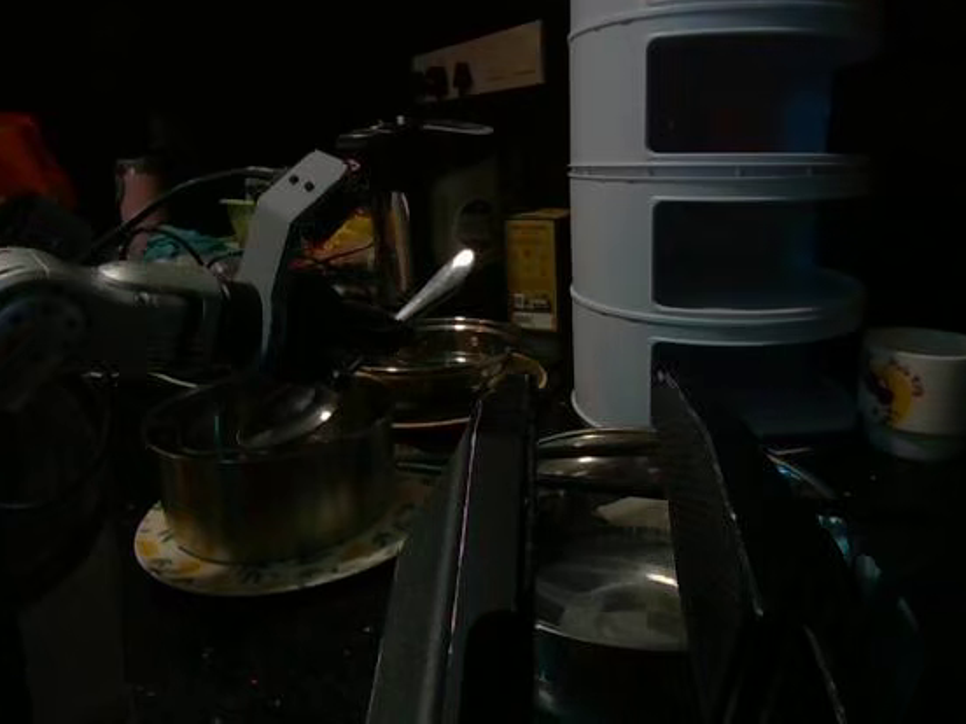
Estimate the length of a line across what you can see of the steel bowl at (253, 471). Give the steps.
Real span ≈ 12.8 cm
Edge pixels: (161, 475), (392, 465)
Apparent span = sqrt((392 - 161)^2 + (475 - 465)^2) = 231 px
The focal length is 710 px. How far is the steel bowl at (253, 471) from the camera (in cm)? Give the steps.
Depth = focal length * real span / apparent span = 710 * 12.8 / 231 = 39.3 cm
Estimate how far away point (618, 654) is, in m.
0.241
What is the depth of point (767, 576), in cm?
6.9
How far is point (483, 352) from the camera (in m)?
0.696
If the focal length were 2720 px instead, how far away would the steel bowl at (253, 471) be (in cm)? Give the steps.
Depth = focal length * real span / apparent span = 2720 * 12.8 / 231 = 150.7 cm
